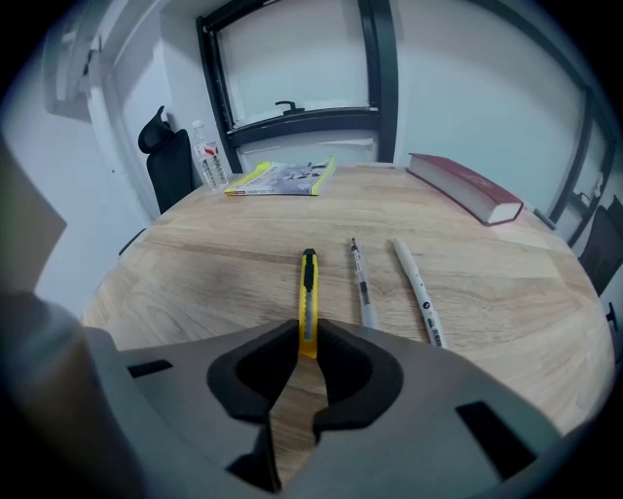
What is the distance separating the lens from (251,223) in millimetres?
238

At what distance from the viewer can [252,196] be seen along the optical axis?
32.7 centimetres

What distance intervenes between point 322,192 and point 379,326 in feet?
0.847

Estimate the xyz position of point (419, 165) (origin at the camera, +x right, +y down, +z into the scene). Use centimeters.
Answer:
(28.7, -21.2, 30.2)

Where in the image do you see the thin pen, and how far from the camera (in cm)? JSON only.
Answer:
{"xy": [362, 284], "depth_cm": 12.8}

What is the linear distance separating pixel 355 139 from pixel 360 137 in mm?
28

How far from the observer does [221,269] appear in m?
0.170

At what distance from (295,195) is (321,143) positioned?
65.0 centimetres

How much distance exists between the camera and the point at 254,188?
0.325 metres

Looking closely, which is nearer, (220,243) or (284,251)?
(284,251)

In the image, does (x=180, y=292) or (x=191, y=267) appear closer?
(x=180, y=292)

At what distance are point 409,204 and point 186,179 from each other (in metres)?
0.847

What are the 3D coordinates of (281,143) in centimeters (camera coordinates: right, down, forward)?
(-16.7, -62.2, 77.6)

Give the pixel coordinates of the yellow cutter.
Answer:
(308, 284)

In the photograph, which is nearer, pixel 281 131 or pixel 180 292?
pixel 180 292

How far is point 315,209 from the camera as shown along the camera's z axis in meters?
0.245

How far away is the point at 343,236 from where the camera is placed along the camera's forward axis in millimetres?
187

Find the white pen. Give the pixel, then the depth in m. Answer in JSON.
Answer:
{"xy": [418, 287], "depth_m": 0.113}

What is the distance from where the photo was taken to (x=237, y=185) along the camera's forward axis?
365 millimetres

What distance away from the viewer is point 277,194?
30.7 cm
